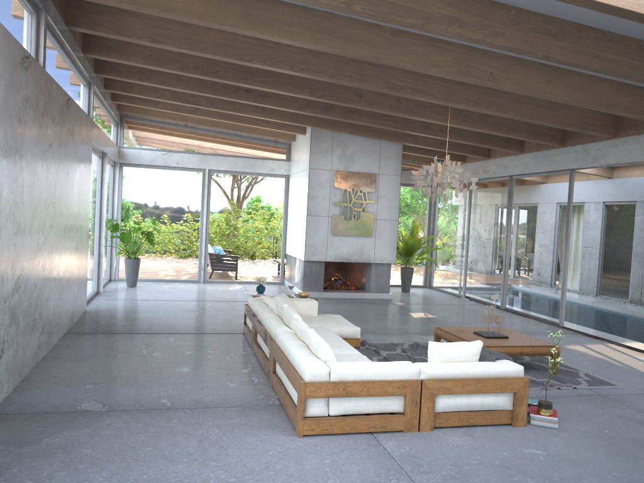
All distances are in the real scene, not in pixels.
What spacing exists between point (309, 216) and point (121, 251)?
454 centimetres

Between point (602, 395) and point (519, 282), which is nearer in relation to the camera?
point (602, 395)

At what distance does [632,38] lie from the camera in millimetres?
5689

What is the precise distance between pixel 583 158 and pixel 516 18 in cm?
459

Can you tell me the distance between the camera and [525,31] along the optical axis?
17.7ft

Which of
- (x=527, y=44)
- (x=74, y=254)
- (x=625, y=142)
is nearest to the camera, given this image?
(x=527, y=44)

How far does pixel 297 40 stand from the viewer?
6.02 m

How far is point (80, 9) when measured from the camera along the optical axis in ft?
21.5

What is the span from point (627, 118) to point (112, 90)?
8490 millimetres

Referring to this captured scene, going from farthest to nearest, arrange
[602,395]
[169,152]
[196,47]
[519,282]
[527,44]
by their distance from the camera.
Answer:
[169,152], [519,282], [196,47], [602,395], [527,44]

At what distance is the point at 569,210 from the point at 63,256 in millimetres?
8004

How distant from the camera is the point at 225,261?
1335 centimetres

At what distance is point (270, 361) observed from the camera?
558 centimetres

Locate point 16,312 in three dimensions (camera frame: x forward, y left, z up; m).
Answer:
(4.94, 2.71, -0.63)

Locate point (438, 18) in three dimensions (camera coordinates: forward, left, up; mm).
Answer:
(5152, -1078, 2059)

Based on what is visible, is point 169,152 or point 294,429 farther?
point 169,152

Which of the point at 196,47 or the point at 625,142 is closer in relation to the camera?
the point at 196,47

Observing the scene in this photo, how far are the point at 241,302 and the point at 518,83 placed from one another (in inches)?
245

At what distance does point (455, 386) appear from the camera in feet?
14.8

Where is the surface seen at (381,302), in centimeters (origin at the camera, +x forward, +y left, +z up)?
(1148, -122, -126)

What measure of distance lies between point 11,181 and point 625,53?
19.5 ft

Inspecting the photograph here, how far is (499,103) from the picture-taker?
796 cm

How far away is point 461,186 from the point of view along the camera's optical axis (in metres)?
6.37
